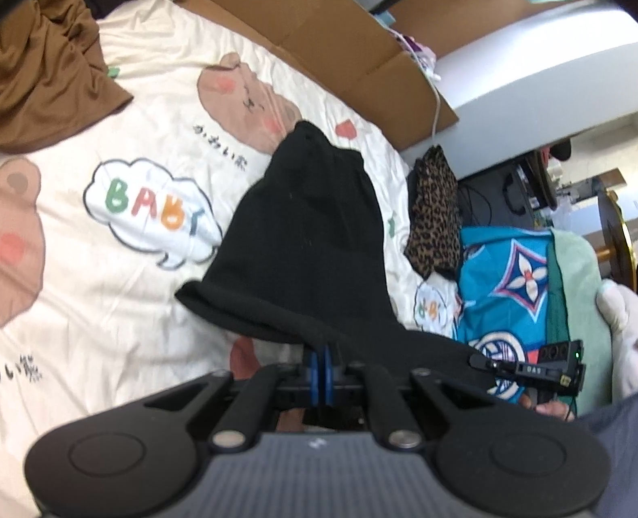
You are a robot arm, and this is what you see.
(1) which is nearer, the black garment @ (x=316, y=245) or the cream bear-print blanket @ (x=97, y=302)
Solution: The cream bear-print blanket.
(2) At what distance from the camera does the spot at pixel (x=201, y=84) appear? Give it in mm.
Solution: 370 millimeters.
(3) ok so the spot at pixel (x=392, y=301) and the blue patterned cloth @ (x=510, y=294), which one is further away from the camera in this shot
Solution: The blue patterned cloth @ (x=510, y=294).
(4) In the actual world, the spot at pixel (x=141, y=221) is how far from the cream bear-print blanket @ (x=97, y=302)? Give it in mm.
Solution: 98 millimeters.
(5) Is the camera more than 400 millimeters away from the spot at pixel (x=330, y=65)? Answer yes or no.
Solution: Yes.
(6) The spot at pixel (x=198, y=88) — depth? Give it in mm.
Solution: 366 millimeters.
